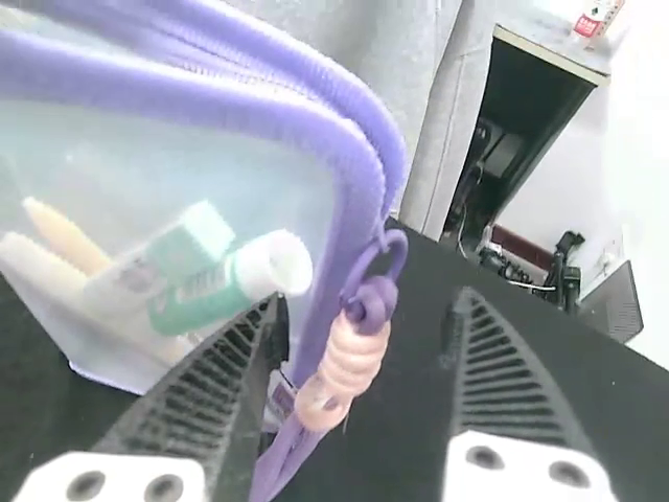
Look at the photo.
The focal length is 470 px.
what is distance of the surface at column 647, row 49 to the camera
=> 48.9 in.
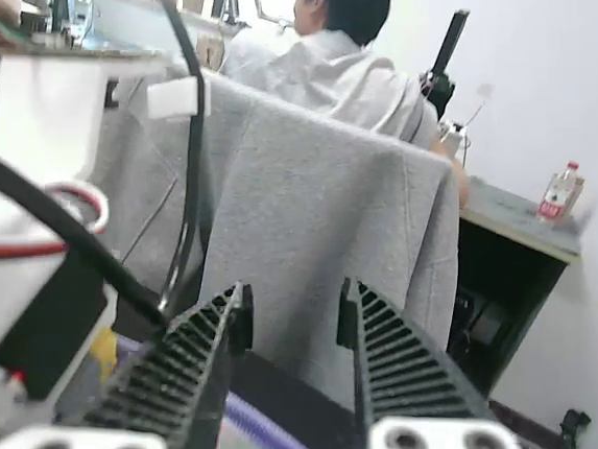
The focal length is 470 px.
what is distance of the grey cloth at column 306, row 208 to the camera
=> 21.7 in.
